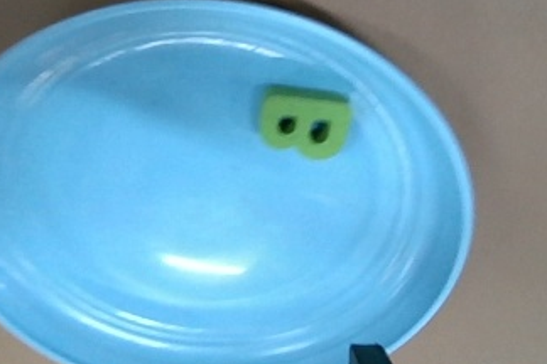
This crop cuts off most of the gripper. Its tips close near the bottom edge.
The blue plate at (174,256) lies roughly 11 centimeters from the fingertips.
